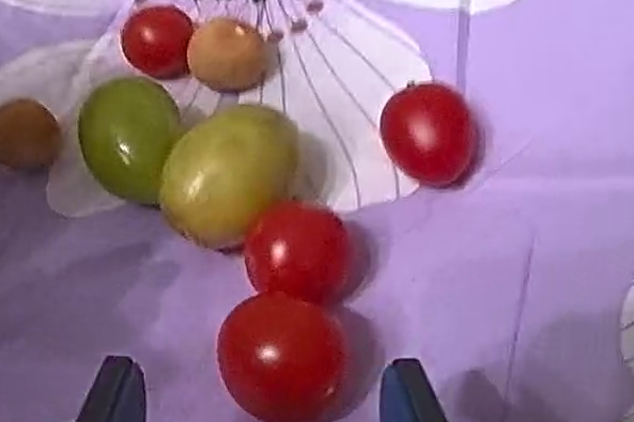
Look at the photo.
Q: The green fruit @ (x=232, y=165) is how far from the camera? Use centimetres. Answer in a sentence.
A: The distance between the lens and the green fruit @ (x=232, y=165) is 17.0 centimetres.
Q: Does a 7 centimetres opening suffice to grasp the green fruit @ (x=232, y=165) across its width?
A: yes
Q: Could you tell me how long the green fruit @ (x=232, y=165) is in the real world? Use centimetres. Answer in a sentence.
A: The overall length of the green fruit @ (x=232, y=165) works out to 4.3 centimetres.
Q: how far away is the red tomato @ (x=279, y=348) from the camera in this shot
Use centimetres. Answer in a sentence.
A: The red tomato @ (x=279, y=348) has a depth from the camera of 13.9 centimetres.
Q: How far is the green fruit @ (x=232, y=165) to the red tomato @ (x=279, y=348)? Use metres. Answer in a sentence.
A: The estimated distance from the red tomato @ (x=279, y=348) to the green fruit @ (x=232, y=165) is 0.053 metres.
